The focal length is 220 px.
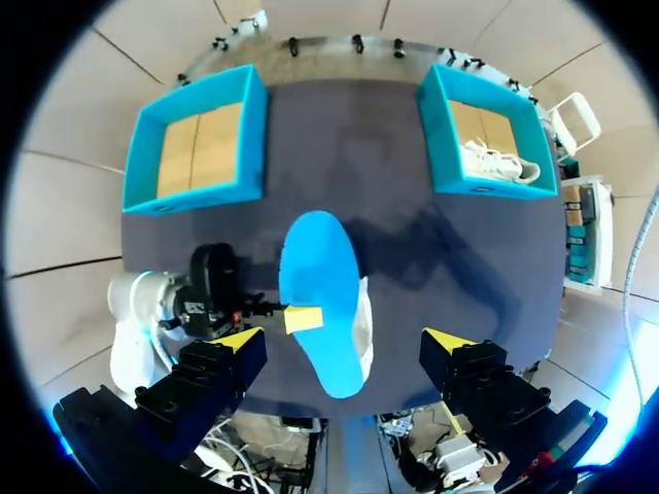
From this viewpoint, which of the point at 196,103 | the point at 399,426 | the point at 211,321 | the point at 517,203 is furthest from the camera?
the point at 399,426

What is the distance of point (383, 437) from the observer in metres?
0.73

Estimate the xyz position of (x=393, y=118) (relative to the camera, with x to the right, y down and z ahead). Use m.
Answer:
(0.127, -0.343, 0.466)

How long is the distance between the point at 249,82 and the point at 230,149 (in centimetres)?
18.9

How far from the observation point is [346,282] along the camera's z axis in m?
0.23

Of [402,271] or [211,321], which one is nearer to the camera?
[211,321]

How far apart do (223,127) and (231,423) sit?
7.338 ft

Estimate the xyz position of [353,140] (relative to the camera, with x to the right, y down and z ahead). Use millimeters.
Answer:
(23, -269, 467)

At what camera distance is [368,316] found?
0.41 m

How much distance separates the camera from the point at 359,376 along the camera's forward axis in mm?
262

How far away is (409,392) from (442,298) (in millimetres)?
304

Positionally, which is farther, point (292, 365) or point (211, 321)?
point (292, 365)

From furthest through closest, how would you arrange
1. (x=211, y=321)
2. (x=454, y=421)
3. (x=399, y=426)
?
(x=454, y=421) → (x=399, y=426) → (x=211, y=321)

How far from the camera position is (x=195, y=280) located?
196 mm

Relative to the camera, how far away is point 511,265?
0.51m

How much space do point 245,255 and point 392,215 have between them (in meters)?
0.36

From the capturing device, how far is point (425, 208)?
0.49 metres

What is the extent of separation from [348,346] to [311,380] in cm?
37.3

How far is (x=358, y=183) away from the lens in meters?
0.48

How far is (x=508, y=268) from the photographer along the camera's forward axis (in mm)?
513

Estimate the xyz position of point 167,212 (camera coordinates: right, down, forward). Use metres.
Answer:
(-0.482, -0.111, 0.439)

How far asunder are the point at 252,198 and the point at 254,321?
13.00 inches

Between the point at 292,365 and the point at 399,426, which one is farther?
the point at 399,426
